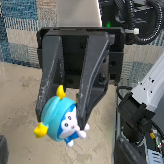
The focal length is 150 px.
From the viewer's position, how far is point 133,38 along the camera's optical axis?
0.797ft

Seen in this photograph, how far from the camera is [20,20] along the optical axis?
2.433 feet

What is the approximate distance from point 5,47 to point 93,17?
0.86 meters

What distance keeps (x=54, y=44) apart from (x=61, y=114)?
0.07m

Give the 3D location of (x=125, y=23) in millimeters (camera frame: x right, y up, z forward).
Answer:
(66, 84, 232)

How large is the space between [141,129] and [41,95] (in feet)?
1.29

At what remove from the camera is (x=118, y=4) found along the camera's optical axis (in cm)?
22.1

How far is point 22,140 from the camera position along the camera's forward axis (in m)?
0.51

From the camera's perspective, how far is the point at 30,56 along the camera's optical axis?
856 mm

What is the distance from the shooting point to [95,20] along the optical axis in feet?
0.53

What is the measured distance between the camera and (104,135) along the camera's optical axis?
0.56m

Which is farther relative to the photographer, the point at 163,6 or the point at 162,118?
the point at 162,118

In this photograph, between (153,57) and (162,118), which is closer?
(162,118)

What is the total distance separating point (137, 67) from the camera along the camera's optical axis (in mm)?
754

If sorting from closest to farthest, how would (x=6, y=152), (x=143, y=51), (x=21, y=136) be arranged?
(x=6, y=152) < (x=21, y=136) < (x=143, y=51)

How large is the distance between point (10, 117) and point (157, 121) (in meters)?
0.54

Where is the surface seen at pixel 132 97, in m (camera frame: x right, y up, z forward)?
(0.139, -0.037, 0.466)

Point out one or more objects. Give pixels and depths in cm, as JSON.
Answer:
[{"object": "teal-hooded figurine", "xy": [60, 119], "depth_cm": 10.2}]
